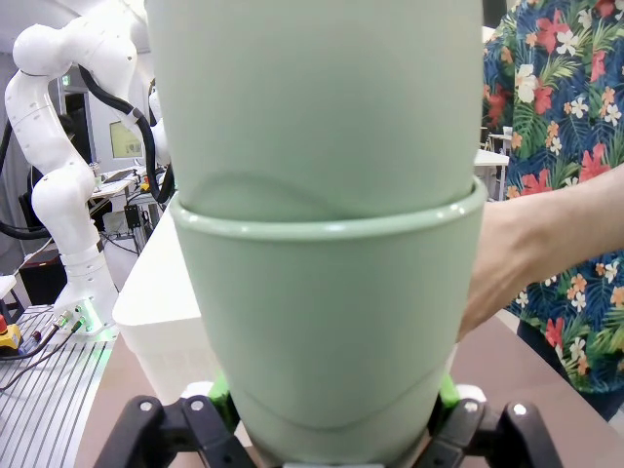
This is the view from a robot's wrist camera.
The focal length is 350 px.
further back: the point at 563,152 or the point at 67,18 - the point at 67,18
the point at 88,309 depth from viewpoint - 712 mm
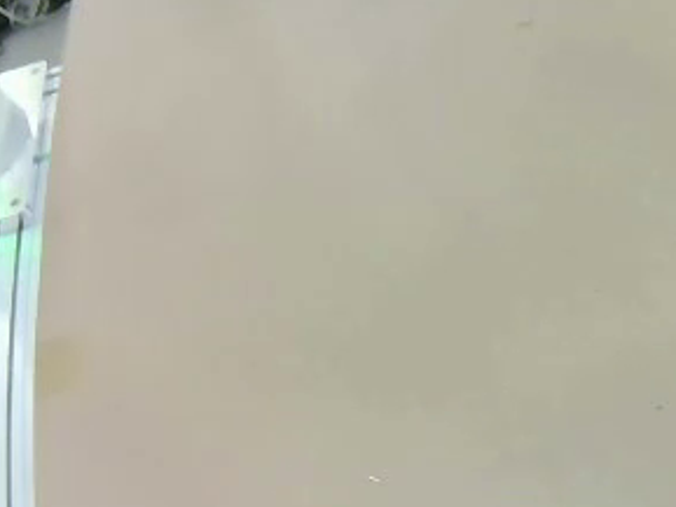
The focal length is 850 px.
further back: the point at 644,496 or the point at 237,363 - the point at 237,363
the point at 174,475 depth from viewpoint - 505 mm
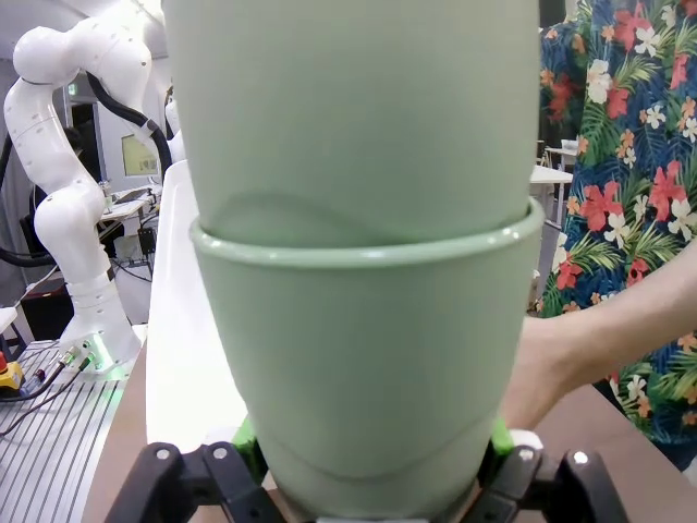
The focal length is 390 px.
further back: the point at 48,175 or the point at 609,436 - the point at 48,175
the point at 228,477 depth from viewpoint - 83 mm
